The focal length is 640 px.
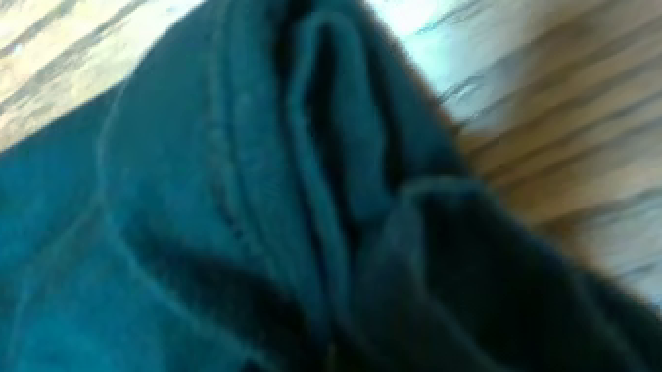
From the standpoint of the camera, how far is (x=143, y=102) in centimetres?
10.2

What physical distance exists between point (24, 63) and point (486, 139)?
8.5 cm

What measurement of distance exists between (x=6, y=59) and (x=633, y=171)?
0.362ft

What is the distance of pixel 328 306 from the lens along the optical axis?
95mm

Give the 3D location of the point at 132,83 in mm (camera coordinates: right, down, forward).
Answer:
(-34, -18, 106)

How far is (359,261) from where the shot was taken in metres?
0.097

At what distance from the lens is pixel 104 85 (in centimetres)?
11.3

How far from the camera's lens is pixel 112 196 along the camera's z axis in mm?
103

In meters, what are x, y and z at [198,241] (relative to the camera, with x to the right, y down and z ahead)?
(-0.021, 0.009, 0.099)

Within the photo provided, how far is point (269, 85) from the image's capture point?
0.308 feet

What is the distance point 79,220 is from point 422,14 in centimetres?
7.1

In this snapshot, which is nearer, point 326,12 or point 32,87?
point 326,12

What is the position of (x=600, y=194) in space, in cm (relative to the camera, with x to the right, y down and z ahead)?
(4.1, 0.1, 9.9)

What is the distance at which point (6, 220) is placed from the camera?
0.121m

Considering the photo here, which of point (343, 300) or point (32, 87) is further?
point (32, 87)

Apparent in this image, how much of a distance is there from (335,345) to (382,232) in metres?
0.018

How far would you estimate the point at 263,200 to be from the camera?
0.309 ft

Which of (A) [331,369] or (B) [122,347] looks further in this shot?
(B) [122,347]

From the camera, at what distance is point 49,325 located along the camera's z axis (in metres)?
0.116

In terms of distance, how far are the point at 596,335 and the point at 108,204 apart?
7.9cm

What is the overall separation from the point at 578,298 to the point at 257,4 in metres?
0.066
